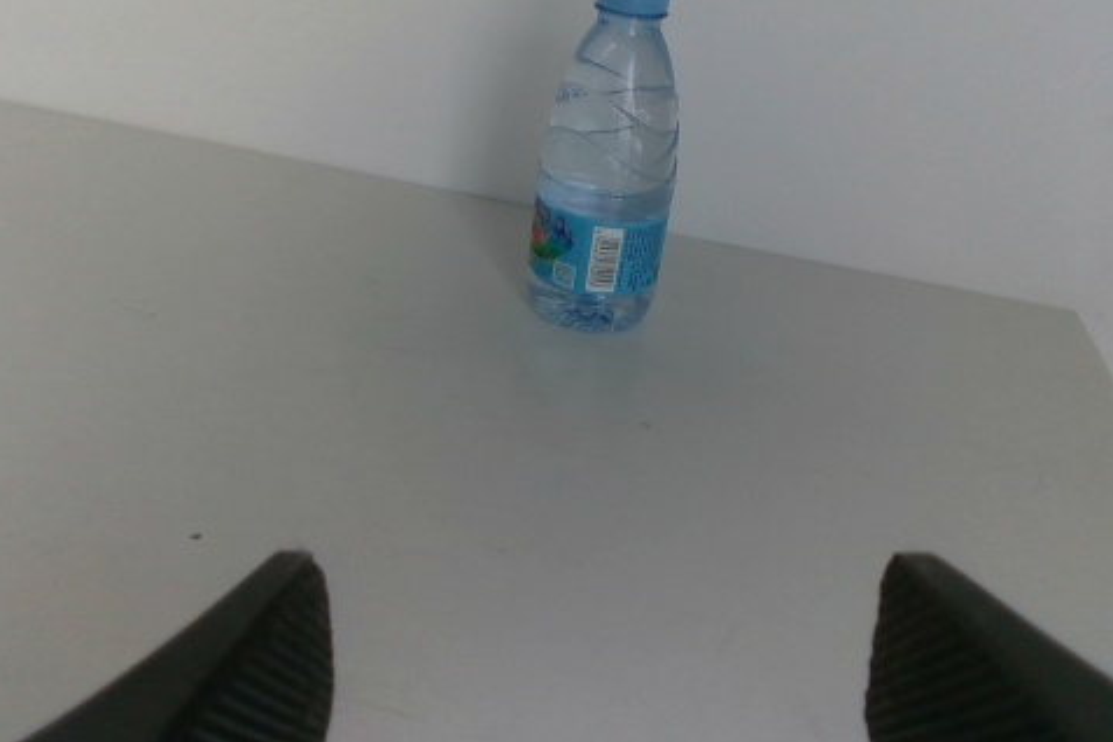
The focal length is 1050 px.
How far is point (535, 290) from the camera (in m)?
0.529
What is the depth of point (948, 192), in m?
0.603
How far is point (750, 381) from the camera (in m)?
0.505
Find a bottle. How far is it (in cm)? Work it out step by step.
Pixel: (607, 176)
Endpoints: (545, 141), (674, 157)
Size in the image = √((674 - 545)² + (157 - 141)²) = 130 px
Physical size ≈ 6.1 cm
Distance from the camera = focal length · physical size / size in the image = 1050 · 6.1 / 130 = 49.3 cm
